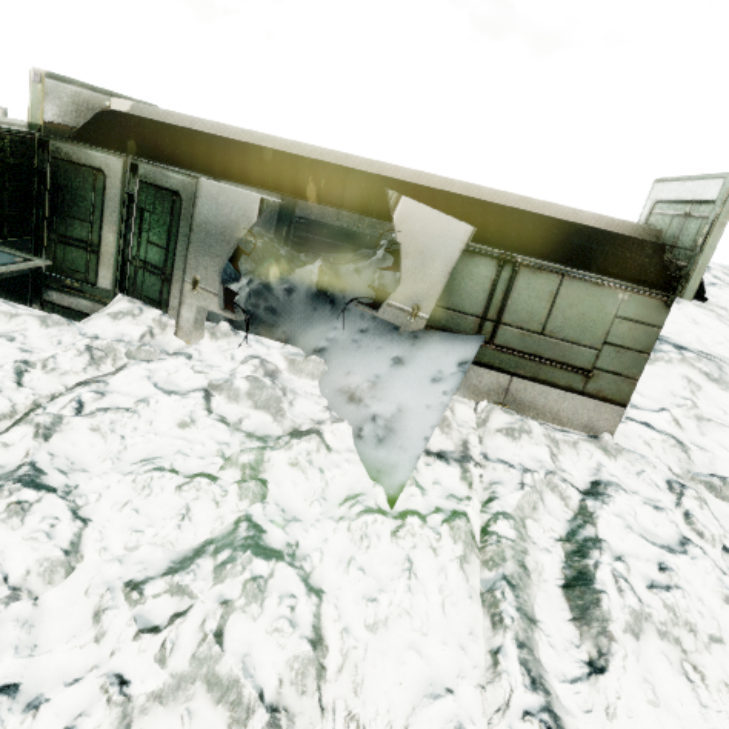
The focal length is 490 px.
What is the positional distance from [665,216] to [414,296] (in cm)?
458

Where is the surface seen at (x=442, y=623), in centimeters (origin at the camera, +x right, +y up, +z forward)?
(71, -238, 481)

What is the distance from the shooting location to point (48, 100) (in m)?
8.13

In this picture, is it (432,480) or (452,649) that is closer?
(452,649)

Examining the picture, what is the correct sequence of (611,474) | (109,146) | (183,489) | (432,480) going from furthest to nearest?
(109,146) → (611,474) → (432,480) → (183,489)

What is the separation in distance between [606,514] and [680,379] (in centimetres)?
558

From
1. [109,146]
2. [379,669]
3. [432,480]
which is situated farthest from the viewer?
[109,146]

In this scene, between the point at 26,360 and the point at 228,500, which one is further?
the point at 26,360

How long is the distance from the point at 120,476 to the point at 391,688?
331 cm

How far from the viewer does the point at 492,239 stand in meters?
7.83

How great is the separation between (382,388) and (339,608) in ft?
10.7

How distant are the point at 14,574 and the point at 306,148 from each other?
24.7 feet

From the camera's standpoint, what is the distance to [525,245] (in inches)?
308

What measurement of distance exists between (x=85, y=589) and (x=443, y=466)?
417 cm

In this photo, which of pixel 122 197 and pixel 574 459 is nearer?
pixel 574 459

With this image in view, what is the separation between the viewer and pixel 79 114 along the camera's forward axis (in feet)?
29.2

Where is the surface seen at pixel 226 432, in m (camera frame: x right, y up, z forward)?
(-1.75, -0.84, 6.24)

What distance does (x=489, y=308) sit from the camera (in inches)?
309

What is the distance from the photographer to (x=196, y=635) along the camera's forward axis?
404 cm

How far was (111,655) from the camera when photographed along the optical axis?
3853 mm

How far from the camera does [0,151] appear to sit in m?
7.56

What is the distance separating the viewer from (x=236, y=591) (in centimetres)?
436

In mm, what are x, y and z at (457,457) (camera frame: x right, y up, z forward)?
(1257, -1241, 6923)
